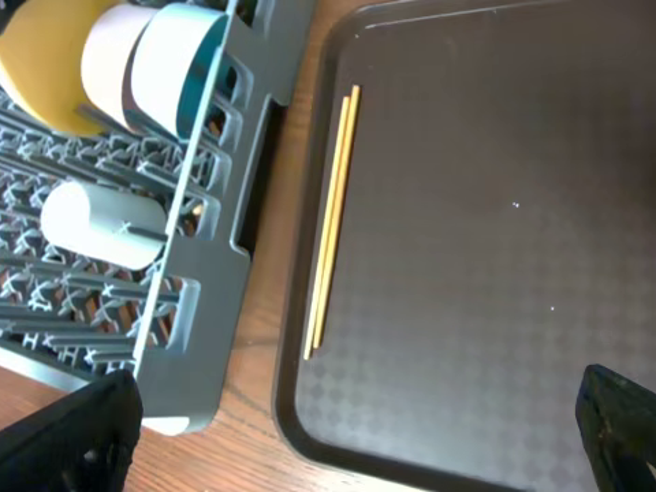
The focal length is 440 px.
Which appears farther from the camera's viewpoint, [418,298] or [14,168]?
[14,168]

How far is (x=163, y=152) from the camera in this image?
47.9 centimetres

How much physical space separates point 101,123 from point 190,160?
16.4 centimetres

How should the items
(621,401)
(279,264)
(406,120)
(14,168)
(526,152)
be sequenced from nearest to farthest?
(621,401) < (526,152) < (406,120) < (279,264) < (14,168)

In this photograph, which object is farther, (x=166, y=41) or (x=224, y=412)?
(x=224, y=412)

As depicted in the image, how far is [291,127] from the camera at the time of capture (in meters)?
0.44

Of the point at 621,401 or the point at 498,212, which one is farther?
the point at 498,212

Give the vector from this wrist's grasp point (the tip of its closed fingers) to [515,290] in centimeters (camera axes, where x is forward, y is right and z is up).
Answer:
(23.0, 13.7, 0.1)

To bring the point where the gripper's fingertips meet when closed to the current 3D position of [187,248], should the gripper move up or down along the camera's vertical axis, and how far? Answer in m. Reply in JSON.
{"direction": "up", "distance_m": 0.033}

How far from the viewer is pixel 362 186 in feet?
1.29

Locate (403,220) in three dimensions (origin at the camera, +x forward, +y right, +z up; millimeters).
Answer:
(372, 64, 21)

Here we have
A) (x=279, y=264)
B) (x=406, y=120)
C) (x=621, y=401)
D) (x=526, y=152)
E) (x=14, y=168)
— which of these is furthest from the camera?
(x=14, y=168)

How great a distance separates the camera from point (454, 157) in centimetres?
36.5

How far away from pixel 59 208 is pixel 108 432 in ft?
1.17

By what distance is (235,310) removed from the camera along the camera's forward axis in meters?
0.42

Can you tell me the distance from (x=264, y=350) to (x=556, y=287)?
0.25 m

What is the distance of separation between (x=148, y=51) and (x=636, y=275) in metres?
0.40

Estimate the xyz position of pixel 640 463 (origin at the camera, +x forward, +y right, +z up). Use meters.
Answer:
(0.071, 0.052, -0.037)

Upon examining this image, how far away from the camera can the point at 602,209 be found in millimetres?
311

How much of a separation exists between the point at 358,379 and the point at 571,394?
0.517 feet

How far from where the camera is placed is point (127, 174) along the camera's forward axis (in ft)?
1.39

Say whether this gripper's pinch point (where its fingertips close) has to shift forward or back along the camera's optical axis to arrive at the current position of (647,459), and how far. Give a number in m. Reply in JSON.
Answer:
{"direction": "back", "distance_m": 0.027}

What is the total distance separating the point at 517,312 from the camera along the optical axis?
322 mm

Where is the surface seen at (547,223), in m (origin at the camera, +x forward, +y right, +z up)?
(0.325, 0.165, 0.017)

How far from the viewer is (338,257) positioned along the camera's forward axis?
39.1 cm

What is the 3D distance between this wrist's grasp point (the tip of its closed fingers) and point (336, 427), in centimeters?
29.1

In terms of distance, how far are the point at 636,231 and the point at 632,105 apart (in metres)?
0.10
